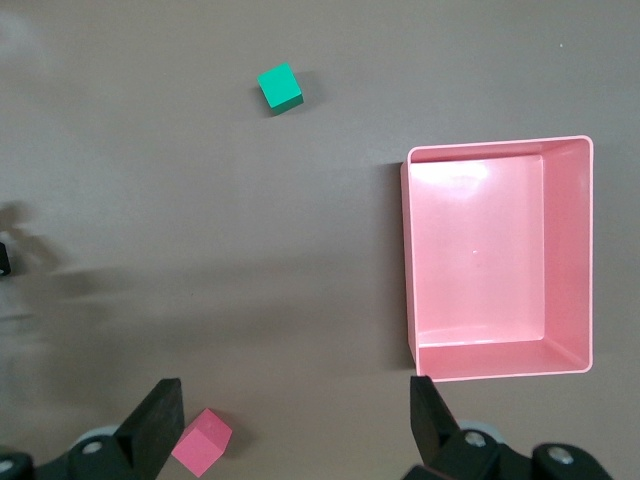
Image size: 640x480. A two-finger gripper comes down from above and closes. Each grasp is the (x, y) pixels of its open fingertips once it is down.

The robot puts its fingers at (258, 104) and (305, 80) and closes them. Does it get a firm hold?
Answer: Yes

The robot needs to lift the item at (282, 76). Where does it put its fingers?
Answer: [[260, 101], [302, 81]]

